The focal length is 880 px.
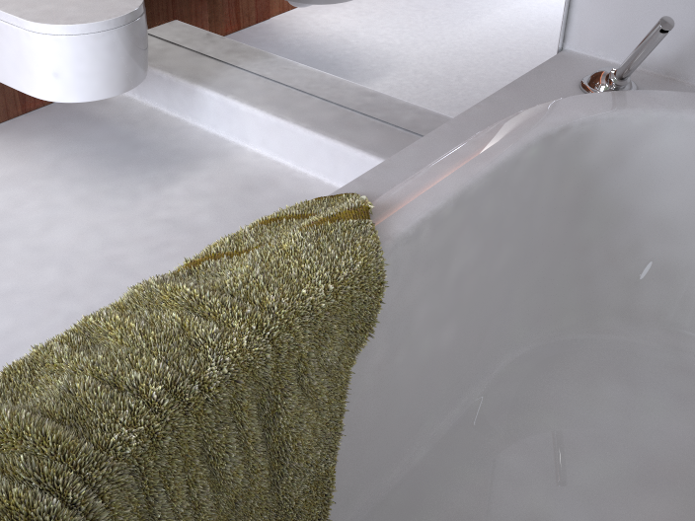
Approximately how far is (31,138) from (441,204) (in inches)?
61.8

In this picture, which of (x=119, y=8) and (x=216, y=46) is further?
(x=216, y=46)

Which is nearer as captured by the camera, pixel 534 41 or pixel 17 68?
pixel 534 41

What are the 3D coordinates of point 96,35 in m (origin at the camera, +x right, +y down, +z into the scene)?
(-0.58, -0.52, 2.02)

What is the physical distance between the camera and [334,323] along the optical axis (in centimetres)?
111

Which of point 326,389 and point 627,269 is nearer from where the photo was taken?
point 326,389

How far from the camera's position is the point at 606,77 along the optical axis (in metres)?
1.67

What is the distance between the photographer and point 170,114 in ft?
8.49

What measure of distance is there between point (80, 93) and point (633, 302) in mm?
1352

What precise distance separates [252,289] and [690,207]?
3.11 ft

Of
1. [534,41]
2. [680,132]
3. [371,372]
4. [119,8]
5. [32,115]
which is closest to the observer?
[371,372]

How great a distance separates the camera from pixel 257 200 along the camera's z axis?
2.21 metres

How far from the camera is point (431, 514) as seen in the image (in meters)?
1.35

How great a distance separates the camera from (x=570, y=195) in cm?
160

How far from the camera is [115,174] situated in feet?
7.56

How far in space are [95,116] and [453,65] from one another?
112cm

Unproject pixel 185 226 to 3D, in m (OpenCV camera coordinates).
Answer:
(-0.39, -0.08, 2.11)

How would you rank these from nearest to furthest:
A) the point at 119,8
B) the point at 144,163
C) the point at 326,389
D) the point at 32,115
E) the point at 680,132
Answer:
1. the point at 326,389
2. the point at 680,132
3. the point at 119,8
4. the point at 144,163
5. the point at 32,115

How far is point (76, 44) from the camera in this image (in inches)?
79.4

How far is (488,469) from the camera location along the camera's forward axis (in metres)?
1.42

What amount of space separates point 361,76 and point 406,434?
1.13 meters

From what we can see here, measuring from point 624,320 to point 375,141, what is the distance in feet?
2.65

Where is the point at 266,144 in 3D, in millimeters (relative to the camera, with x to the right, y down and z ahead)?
(-222, -317, 2381)
